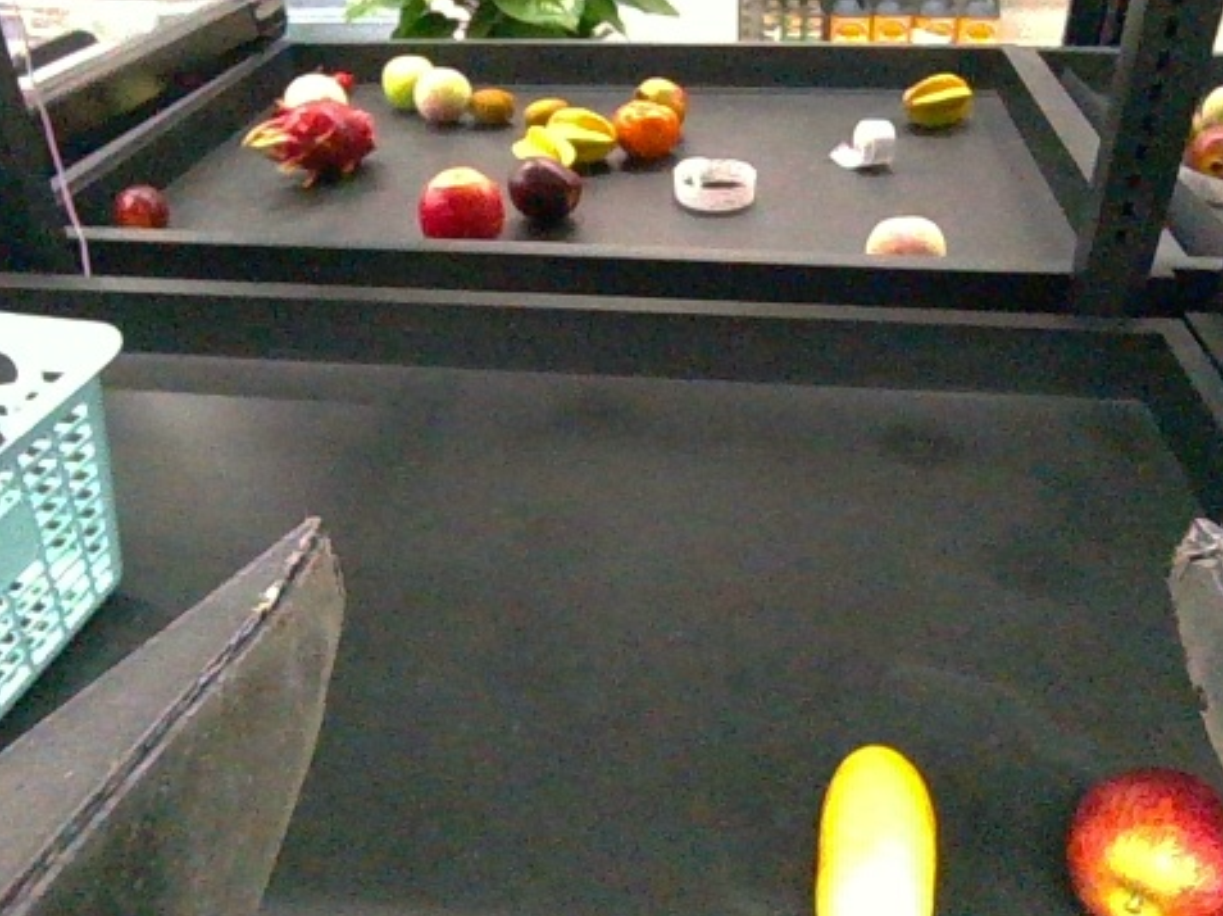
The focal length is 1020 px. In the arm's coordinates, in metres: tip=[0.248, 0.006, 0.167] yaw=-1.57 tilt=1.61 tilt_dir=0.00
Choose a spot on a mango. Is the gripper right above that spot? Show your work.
Mango: at (878, 837)
Where the gripper would land: below the image
Error right in the image ~ 0.089 m
Error up in the image ~ 0.231 m
Image right, in the arm's axes = (cos(yaw), sin(yaw)) = (cos(-1.57), sin(-1.57)) = (0.001, -1.000)
Image up, in the arm's axes = (-sin(yaw), cos(yaw)) = (1.000, 0.001)
Move = error right * image right + error up * image up = 0.089 * (0.001, -1.000) + 0.231 * (1.000, 0.001) = (0.231, -0.089) m
Target = tip + move = (0.248, 0.006) + (0.231, -0.089) = (0.479, -0.083) m
Length of the move = sqrt(0.231**2 + (-0.089)**2) = 0.248 m
Lined up (within 0.02 m)? 0.248 >= 0.02, so no
